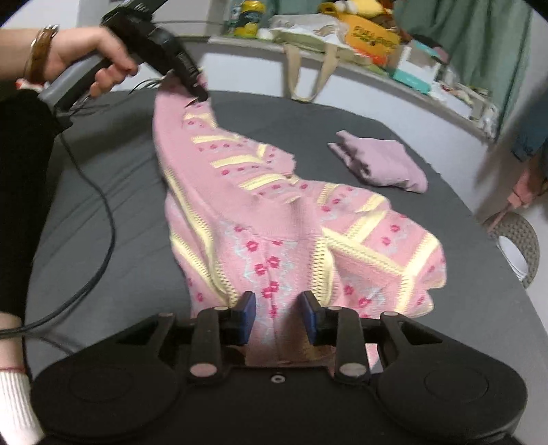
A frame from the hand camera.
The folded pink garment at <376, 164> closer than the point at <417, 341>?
No.

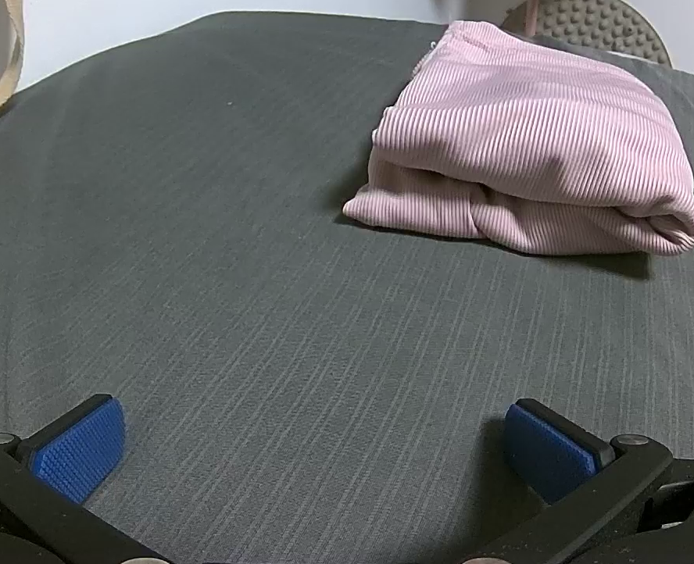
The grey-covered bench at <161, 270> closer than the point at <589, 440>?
No.

